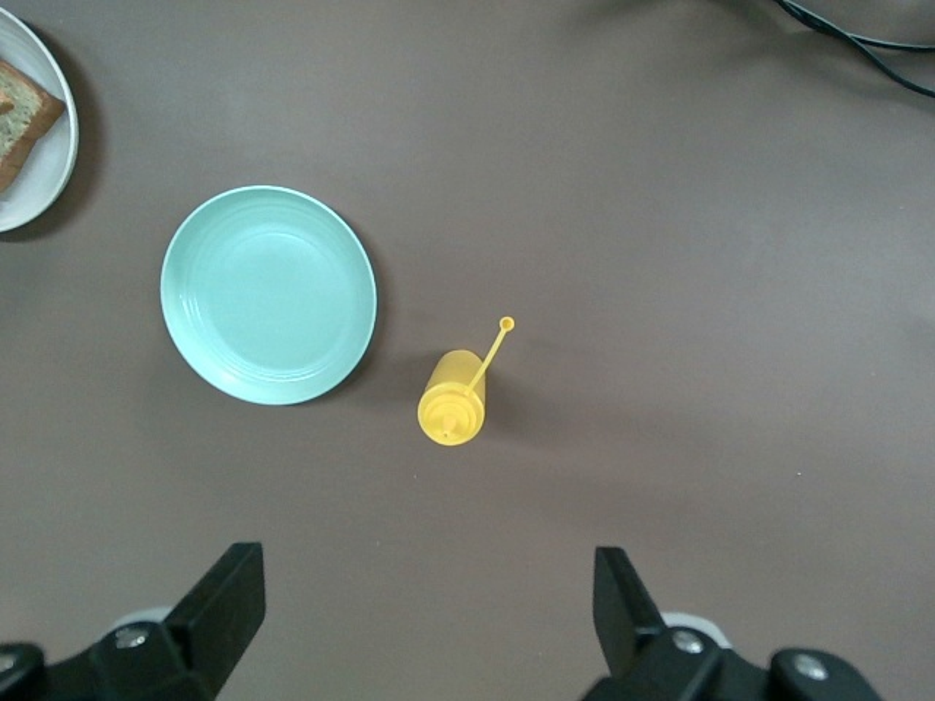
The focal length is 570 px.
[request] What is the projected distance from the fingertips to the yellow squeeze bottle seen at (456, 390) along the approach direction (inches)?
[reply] 9.7 in
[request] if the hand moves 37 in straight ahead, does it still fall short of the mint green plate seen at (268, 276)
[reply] No
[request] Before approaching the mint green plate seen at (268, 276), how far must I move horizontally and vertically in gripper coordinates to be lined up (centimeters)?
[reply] Left 17.6 cm, up 8.8 cm
